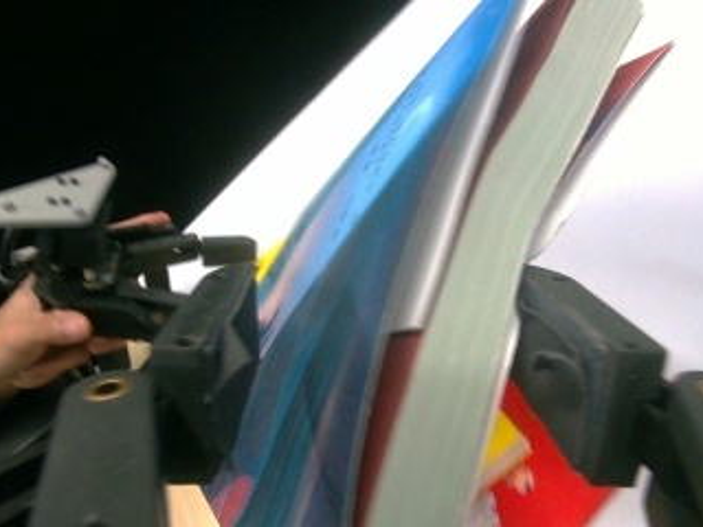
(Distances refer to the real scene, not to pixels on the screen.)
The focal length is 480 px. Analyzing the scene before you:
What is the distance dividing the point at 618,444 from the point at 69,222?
265 millimetres

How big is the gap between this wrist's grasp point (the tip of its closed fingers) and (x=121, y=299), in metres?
0.23

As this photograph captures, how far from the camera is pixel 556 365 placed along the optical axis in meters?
0.08

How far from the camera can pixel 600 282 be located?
0.790 ft

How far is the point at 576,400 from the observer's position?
7.8 cm

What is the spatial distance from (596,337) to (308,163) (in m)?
0.40

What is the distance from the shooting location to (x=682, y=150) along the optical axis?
26.1 centimetres

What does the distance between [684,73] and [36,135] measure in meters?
0.95

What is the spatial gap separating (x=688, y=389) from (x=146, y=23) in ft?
3.21

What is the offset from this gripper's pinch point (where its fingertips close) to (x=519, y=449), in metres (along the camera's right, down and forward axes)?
(0.065, 0.071, 0.088)

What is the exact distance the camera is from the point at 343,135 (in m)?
0.45

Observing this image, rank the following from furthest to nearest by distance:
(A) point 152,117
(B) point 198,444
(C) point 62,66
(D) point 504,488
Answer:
(A) point 152,117 → (C) point 62,66 → (D) point 504,488 → (B) point 198,444

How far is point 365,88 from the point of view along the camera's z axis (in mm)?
478

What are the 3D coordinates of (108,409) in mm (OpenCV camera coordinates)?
(-33, 20, 63)

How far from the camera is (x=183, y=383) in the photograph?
2.73 inches

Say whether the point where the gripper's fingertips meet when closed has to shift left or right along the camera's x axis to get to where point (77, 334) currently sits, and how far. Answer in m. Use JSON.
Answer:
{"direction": "left", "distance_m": 0.165}

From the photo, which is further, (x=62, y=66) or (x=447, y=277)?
(x=62, y=66)

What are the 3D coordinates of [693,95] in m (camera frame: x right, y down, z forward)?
(0.195, -0.096, 0.277)

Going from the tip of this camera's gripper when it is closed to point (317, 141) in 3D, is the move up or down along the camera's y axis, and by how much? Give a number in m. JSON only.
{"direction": "up", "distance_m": 0.126}

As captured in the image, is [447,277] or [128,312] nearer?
[447,277]

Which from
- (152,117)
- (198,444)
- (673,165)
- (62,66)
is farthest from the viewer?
(152,117)

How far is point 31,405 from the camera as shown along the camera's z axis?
1.180ft

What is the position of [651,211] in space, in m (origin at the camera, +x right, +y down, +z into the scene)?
(0.154, -0.027, 0.249)

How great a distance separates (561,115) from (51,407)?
1.329ft

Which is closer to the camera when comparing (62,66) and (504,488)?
(504,488)

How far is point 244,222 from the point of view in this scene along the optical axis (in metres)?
0.45

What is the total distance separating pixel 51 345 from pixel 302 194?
230mm
